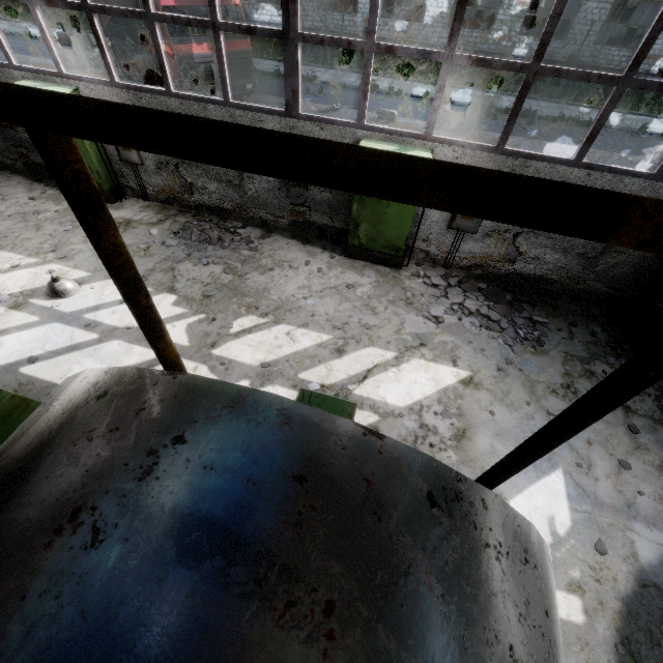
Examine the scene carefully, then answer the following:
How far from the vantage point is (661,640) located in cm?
379

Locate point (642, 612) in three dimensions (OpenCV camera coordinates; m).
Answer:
(3.71, 3.35, 3.95)

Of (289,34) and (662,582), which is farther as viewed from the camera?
(289,34)

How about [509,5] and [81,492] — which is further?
[509,5]

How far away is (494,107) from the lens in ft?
54.6

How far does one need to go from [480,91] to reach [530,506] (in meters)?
21.8

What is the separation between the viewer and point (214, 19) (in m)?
5.77

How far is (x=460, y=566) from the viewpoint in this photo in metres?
1.18

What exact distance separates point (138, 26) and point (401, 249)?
59.0 feet

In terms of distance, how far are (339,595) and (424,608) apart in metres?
0.29

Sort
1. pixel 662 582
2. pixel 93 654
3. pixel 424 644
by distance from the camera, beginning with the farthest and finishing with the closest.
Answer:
pixel 662 582 > pixel 424 644 > pixel 93 654

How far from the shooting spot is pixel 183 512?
41.4 inches

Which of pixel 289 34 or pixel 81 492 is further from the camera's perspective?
pixel 289 34

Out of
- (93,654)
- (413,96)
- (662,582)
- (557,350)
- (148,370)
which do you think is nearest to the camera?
(93,654)

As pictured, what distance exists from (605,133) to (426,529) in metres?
21.4

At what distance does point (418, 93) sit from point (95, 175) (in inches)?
656

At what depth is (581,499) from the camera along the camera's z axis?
473 centimetres

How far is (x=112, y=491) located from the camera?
3.61 ft

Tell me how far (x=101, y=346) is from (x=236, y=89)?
11495 millimetres

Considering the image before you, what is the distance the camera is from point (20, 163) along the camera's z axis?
370 inches

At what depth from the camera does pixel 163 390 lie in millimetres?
1377

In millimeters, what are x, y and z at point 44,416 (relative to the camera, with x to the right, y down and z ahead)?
(-1320, 393, 1522)

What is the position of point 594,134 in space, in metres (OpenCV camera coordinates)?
(4.35, -3.27, 5.49)
